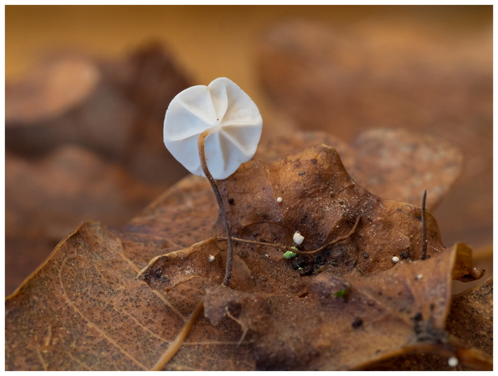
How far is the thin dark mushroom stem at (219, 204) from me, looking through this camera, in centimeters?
6.7 cm
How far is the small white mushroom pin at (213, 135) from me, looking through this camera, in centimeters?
6.9 cm
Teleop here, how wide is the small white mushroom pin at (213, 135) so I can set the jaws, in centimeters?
0.9 cm
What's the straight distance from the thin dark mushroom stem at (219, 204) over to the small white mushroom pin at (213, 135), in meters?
0.007 m
